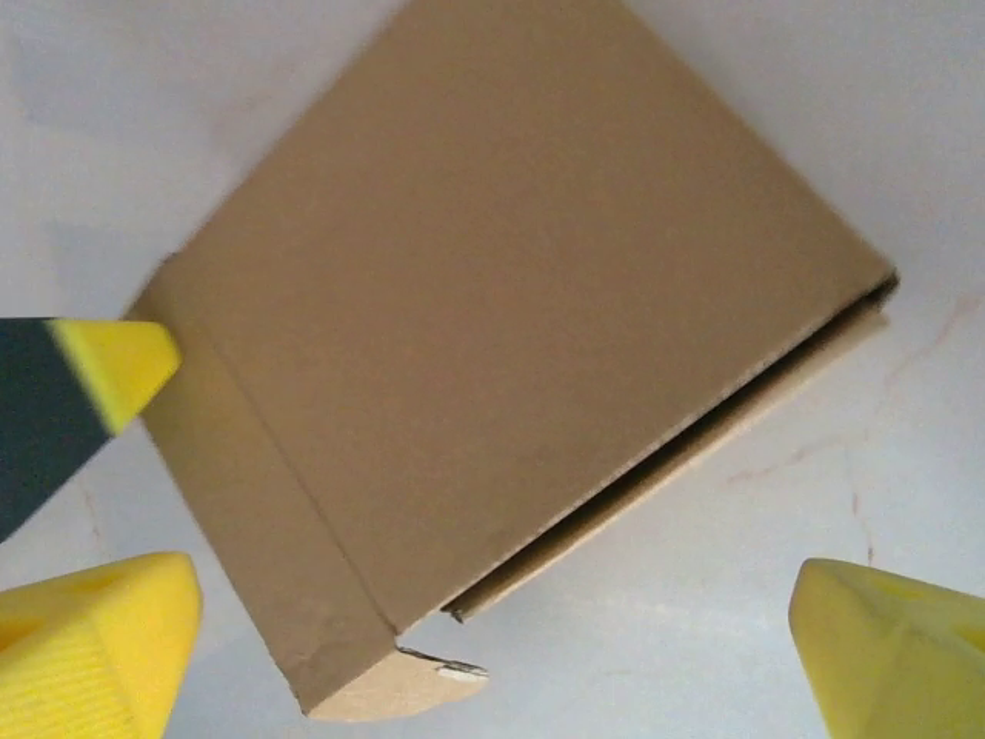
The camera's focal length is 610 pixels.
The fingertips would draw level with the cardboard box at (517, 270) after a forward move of 3.5 in.
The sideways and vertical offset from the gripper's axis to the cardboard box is 0.2 in to the right and 0.9 in up.
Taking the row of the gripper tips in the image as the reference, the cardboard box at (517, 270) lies above it.
